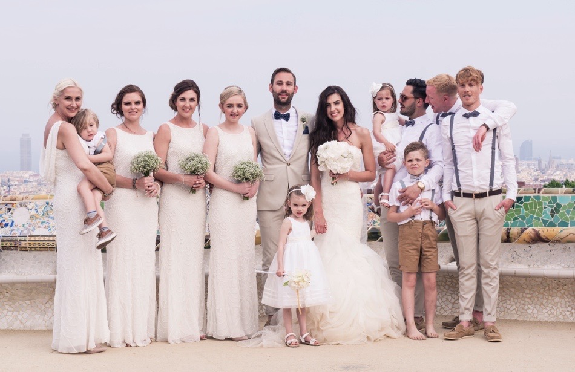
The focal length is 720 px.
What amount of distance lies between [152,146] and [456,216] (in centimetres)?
308

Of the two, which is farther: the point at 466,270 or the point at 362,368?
the point at 466,270

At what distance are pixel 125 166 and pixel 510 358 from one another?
3997 mm

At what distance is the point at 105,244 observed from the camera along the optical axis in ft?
20.5

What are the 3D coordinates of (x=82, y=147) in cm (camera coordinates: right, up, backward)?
(-187, 35, -649)

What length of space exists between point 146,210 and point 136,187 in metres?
0.28

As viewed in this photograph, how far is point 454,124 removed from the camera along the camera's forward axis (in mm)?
7004

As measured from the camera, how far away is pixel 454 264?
8.45 m

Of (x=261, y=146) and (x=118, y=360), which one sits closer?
(x=118, y=360)

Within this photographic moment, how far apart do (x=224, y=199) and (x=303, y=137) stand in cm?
109

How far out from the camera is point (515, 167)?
7.08 metres

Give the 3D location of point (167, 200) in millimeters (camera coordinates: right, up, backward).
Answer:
(-1197, -145, -7160)

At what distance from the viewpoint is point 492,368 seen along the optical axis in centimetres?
597

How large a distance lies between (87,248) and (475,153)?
3.78m

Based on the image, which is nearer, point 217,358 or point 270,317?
point 217,358

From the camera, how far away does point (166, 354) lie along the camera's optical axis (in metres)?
6.59

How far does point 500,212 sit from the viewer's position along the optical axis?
271 inches

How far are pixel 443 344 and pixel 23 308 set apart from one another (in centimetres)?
495

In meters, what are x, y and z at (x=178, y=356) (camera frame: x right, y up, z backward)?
(-0.98, -1.55, -6.48)

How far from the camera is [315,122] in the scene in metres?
7.48

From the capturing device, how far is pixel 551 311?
827 centimetres
